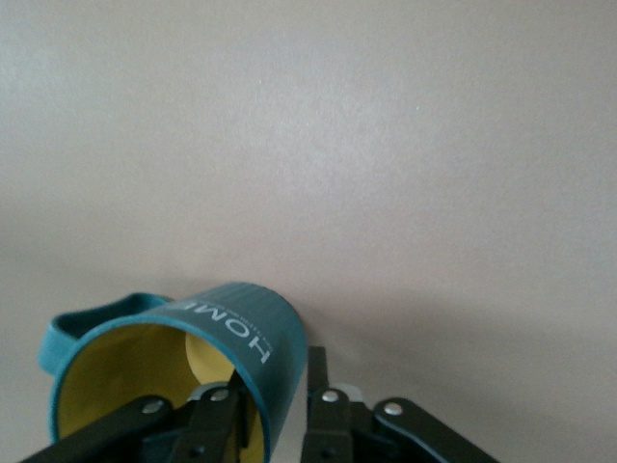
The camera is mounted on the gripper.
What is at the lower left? a teal mug with a yellow inside
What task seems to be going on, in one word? grasping
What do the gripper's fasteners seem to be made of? They seem to be made of metal.
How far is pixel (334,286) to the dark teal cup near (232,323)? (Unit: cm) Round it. 8 cm
